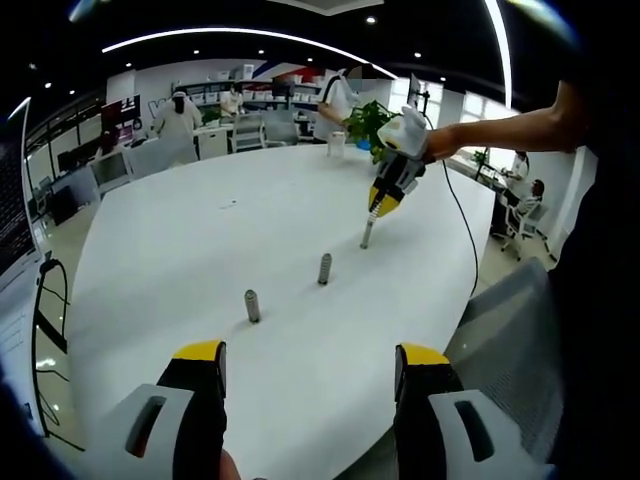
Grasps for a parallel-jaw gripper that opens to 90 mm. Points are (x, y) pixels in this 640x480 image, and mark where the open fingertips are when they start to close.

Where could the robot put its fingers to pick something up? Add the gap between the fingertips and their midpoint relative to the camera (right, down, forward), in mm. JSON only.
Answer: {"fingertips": [[243, 305], [262, 312]], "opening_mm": 28, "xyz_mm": [-79, 77, 258]}

